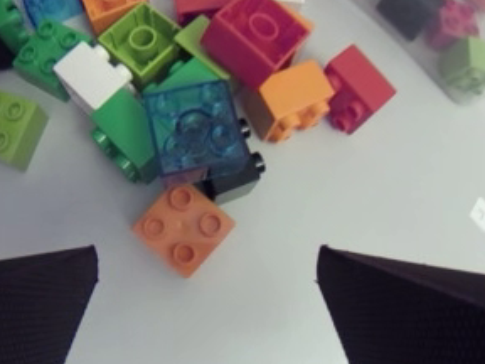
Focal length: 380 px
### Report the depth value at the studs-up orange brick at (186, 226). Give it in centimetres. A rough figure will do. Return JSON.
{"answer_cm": 15}

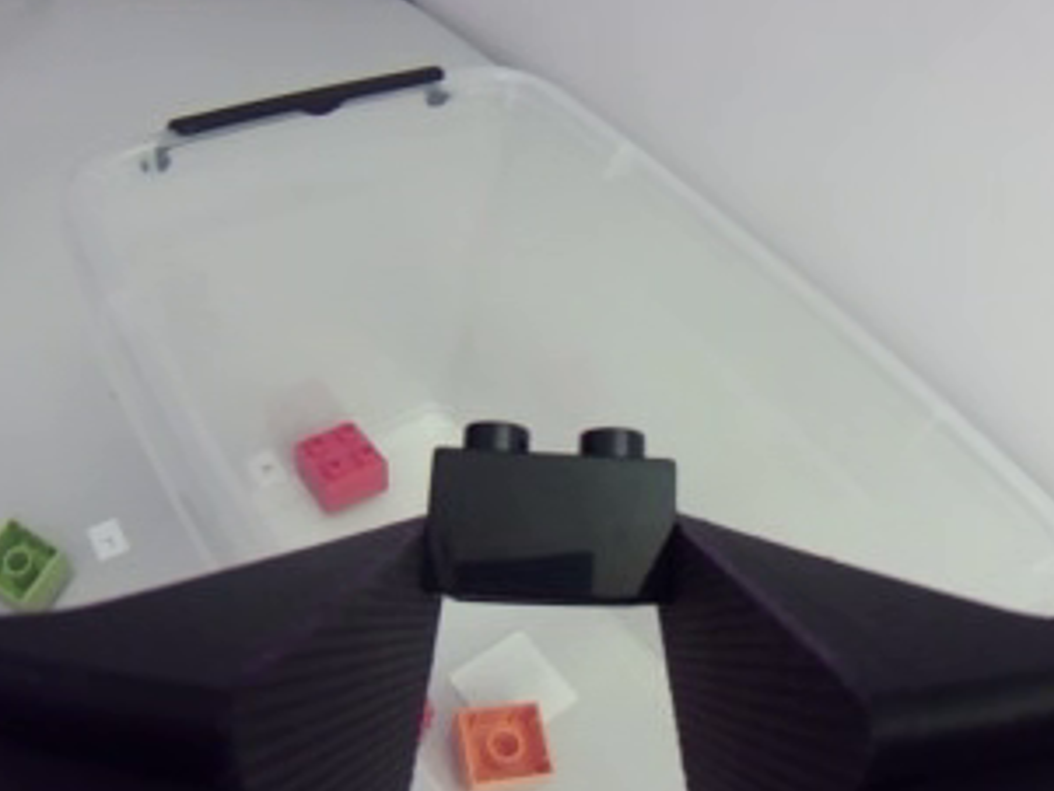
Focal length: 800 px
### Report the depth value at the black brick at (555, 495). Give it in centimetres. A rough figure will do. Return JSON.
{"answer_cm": 10}

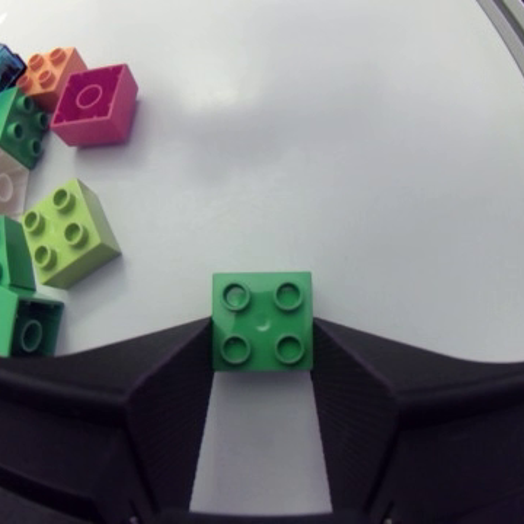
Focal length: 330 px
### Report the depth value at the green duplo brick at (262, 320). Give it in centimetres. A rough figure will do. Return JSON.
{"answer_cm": 10}

